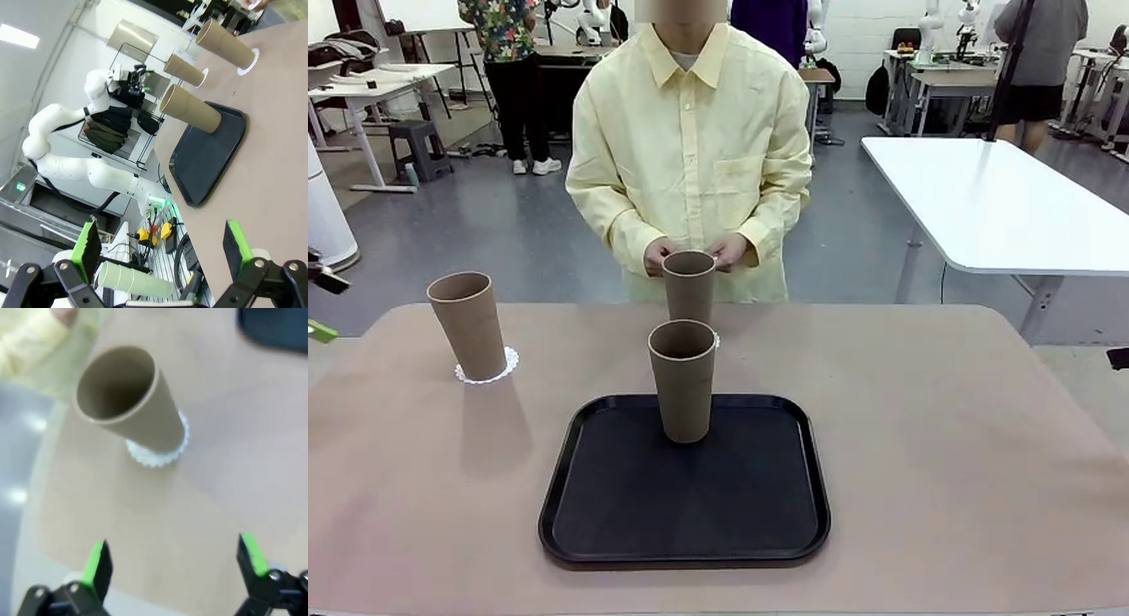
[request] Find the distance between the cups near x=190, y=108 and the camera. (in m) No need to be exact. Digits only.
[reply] 0.6
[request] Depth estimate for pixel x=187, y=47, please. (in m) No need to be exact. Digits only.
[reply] 4.1
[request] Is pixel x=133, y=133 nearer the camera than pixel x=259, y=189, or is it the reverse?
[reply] pixel x=259, y=189
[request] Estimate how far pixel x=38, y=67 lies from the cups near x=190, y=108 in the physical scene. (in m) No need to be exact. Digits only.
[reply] 3.7
